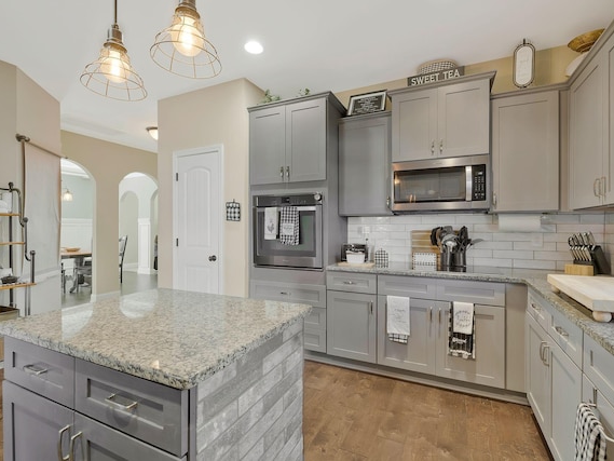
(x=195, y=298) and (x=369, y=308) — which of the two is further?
(x=369, y=308)

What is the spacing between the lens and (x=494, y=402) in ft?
7.32

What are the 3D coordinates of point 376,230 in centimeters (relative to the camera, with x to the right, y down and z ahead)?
(73, 0, 318)

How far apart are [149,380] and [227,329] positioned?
11.8 inches

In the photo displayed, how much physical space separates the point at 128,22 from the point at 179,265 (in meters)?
2.34

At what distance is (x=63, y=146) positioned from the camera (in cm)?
496

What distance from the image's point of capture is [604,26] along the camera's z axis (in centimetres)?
226

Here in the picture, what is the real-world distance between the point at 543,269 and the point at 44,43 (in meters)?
4.67

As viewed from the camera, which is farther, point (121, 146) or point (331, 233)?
point (121, 146)

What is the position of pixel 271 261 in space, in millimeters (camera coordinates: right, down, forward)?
(-352, 314, 3087)

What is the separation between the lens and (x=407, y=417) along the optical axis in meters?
2.07

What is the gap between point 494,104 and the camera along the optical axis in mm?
2449

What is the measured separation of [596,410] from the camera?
3.52 ft

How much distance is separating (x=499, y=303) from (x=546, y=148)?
49.7 inches

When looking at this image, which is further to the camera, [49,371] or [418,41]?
[418,41]

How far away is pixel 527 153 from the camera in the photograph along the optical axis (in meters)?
2.36

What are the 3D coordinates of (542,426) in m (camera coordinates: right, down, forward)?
(1.36, 1.14, 1.72)

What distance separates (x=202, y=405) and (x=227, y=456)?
0.76 ft

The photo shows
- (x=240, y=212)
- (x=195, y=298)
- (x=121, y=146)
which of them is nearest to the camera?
(x=195, y=298)

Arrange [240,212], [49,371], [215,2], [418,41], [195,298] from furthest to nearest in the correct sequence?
[240,212] > [418,41] > [215,2] > [195,298] > [49,371]

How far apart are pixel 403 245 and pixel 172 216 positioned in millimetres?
2660

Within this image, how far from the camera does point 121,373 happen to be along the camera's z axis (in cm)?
87

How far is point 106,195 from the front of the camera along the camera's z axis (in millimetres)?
5495
